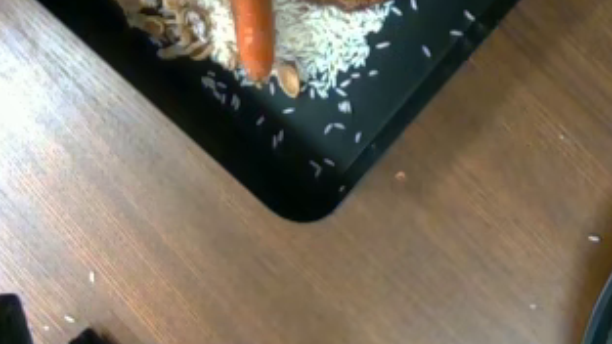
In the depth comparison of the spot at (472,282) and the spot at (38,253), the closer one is the spot at (472,282).
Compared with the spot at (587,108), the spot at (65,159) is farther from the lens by 0.106 m.
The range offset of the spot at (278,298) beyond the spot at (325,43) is 0.059 m.
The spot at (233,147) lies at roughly 0.369 m from the camera.
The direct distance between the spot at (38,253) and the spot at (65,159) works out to 0.073 m.
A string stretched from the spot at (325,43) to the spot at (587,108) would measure 0.141 m.
